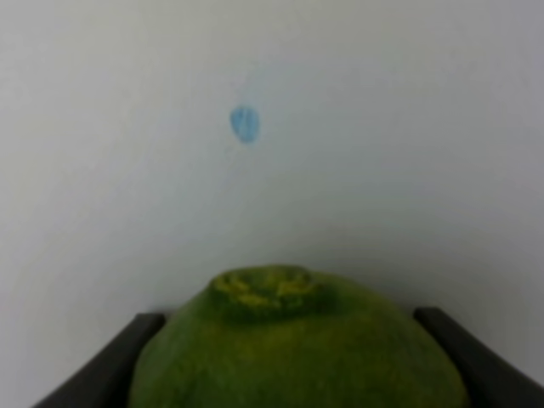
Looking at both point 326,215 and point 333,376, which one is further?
point 326,215

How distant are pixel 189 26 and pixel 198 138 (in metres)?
0.024

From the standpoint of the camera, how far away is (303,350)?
81 mm

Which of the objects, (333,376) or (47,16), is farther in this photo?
(47,16)

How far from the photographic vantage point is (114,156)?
11.5 centimetres

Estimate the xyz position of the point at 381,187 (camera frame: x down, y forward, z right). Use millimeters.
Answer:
(-5, 117, 25)

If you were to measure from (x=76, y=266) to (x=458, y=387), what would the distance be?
84 mm

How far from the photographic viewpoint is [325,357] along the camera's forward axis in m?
0.080

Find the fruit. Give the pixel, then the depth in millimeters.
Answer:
[297, 353], 80 millimeters

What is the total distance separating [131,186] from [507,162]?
0.085 m

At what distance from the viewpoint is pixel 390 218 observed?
0.118 m

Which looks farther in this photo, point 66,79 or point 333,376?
point 66,79

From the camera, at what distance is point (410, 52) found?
11.2cm

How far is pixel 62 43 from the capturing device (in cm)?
11.0

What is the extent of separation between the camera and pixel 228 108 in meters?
0.113

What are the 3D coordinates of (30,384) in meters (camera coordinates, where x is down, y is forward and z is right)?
(0.042, 0.123, -0.057)

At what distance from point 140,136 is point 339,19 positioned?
0.050 metres

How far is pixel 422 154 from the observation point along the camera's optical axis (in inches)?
4.55
